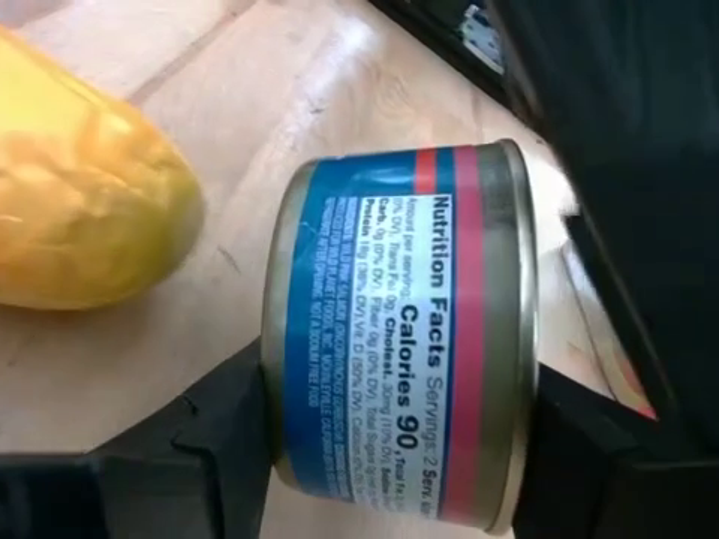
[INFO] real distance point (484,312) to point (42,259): 7.8 centimetres.
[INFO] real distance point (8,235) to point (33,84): 3.0 centimetres.
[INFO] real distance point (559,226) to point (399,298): 30.9 centimetres.
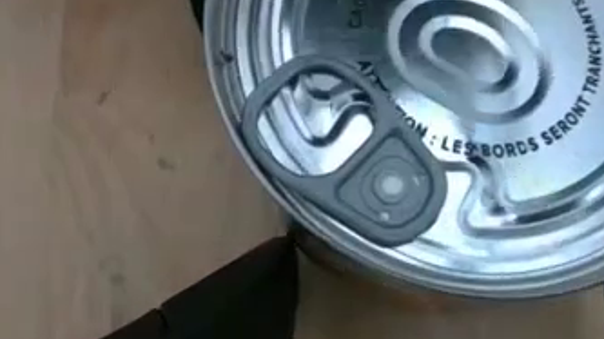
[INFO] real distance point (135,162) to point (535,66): 8.6 centimetres.
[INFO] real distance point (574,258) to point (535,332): 4.7 centimetres.
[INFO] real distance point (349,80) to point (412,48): 1.2 centimetres.
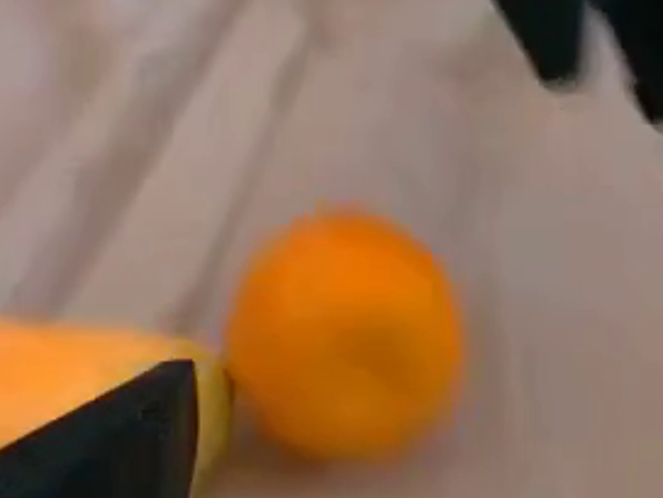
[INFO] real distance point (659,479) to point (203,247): 18.7 centimetres.
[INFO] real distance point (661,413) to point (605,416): 2.2 centimetres.
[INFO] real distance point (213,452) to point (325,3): 31.7 centimetres.
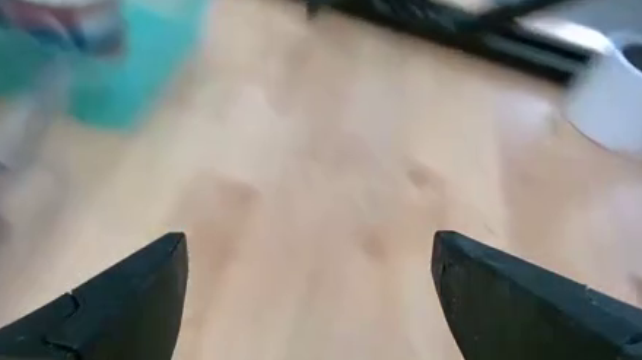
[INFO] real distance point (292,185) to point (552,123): 28.9 centimetres.
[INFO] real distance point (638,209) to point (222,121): 35.4 centimetres.
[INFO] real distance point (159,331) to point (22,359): 3.6 centimetres.
